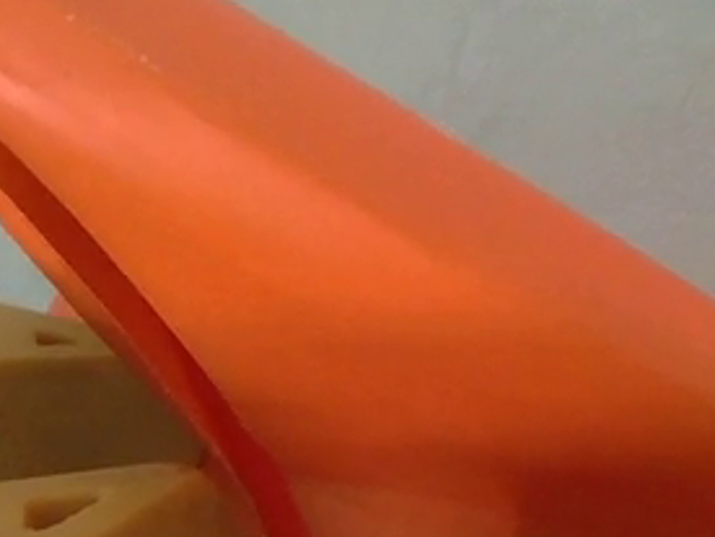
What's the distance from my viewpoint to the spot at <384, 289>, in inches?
3.0 inches
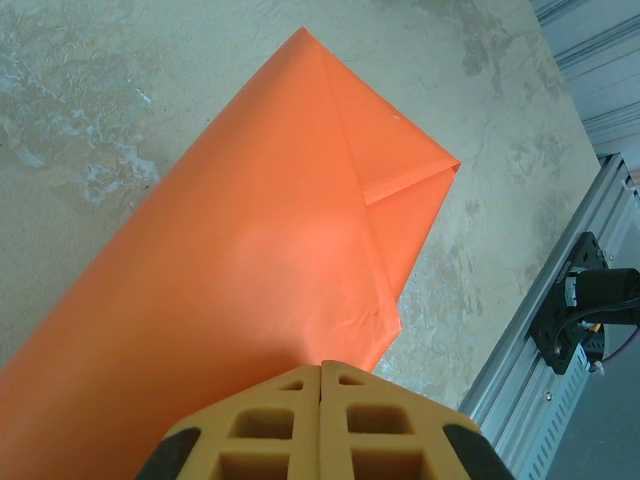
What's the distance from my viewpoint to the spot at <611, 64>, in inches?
22.4 inches
